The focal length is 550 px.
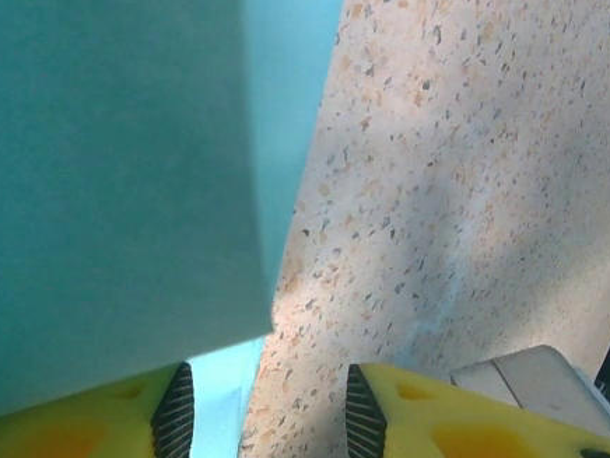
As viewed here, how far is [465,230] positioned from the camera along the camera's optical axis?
167mm

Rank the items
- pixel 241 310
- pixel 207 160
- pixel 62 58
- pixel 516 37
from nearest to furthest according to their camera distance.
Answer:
pixel 62 58 → pixel 207 160 → pixel 241 310 → pixel 516 37

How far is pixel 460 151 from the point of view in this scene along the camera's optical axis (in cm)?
14.4

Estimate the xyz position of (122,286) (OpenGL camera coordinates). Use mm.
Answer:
(-25, -8, -73)

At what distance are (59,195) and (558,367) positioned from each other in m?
0.103

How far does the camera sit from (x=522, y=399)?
11.2 cm

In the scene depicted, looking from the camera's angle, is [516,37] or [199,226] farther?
[516,37]

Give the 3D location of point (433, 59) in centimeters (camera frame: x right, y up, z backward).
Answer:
(2.7, 3.6, -11.6)

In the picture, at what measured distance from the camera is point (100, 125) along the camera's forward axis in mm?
62

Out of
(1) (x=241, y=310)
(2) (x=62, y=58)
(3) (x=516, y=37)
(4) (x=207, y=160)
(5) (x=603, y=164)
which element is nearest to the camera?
(2) (x=62, y=58)

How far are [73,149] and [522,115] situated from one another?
0.142m

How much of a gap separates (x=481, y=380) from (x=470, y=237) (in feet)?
0.205

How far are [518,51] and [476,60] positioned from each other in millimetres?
23

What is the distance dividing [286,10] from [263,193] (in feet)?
0.095

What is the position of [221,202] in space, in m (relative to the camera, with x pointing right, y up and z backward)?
(-0.013, 0.004, -0.082)

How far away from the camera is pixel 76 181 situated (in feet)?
0.206

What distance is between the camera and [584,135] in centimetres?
22.3

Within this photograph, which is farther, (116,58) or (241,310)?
(241,310)

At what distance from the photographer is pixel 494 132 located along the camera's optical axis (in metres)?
0.155

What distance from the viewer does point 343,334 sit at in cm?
13.4

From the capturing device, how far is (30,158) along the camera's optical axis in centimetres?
5.8

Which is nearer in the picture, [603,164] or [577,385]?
[577,385]

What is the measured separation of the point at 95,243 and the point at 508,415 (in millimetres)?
57
